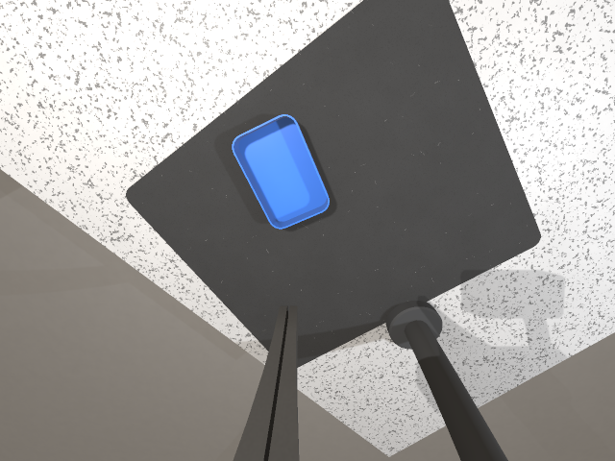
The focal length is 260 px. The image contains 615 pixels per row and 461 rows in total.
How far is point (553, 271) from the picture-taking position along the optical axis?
43.0 cm

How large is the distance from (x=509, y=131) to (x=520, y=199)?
101 mm

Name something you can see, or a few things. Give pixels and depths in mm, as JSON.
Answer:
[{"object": "tray", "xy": [282, 171], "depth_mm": 370}]

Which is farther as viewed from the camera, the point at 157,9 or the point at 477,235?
the point at 477,235

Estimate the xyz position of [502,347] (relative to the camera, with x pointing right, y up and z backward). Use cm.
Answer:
(35.8, -21.5, -48.5)

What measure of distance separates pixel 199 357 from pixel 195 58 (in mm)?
1719

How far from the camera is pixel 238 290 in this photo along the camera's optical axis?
0.442 m

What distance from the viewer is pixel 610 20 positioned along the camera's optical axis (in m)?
0.312

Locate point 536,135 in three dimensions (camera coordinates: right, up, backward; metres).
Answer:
(0.310, 0.128, -0.357)

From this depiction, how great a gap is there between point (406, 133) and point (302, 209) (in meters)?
0.176

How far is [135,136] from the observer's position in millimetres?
359

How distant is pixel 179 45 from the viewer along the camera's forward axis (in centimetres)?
32.2

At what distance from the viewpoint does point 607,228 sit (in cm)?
40.3

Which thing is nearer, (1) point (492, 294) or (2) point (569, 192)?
(2) point (569, 192)

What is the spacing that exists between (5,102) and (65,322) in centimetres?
170.8

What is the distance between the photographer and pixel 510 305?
0.454 metres

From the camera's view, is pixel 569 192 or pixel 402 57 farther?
pixel 569 192

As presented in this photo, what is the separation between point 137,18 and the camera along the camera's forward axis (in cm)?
31.3
